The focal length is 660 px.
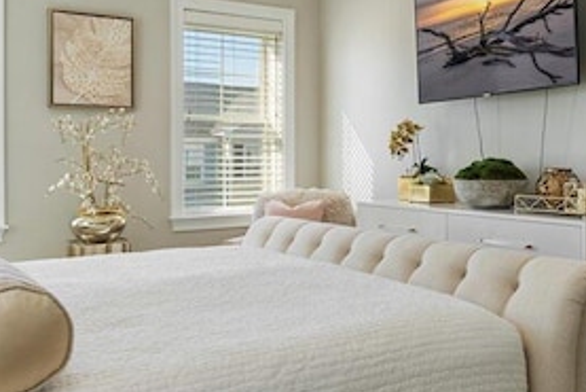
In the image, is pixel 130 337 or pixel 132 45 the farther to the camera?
pixel 132 45

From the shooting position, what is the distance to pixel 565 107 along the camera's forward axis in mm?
3301

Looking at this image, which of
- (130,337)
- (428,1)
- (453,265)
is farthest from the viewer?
(428,1)

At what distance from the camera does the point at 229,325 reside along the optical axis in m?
1.61

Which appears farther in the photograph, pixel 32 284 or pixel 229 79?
pixel 229 79

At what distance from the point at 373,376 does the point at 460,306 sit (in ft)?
1.29

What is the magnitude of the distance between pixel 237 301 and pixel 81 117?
10.1ft

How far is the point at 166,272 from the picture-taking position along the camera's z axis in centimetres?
230

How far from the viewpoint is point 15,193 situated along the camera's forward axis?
4.38 meters

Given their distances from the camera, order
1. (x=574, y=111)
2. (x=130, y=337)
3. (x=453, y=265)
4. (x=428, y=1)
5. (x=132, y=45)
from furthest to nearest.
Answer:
(x=132, y=45) > (x=428, y=1) > (x=574, y=111) > (x=453, y=265) > (x=130, y=337)

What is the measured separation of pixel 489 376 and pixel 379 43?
11.5ft

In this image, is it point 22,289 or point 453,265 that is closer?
point 22,289

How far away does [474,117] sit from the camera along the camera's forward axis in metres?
3.93

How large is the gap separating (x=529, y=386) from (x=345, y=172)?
11.7 ft

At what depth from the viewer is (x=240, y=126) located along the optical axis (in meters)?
5.19

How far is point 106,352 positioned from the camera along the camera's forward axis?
4.70 ft

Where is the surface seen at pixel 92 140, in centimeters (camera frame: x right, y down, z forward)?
(-132, -38, 457)

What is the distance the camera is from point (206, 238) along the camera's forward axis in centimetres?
498

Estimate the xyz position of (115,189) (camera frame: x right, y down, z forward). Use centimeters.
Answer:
(-118, -5, 464)

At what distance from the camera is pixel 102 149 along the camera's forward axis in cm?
461

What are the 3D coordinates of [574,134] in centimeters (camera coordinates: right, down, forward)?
(146, -32, 326)

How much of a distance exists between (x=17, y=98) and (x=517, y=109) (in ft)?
10.2

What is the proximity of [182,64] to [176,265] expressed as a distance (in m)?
2.77
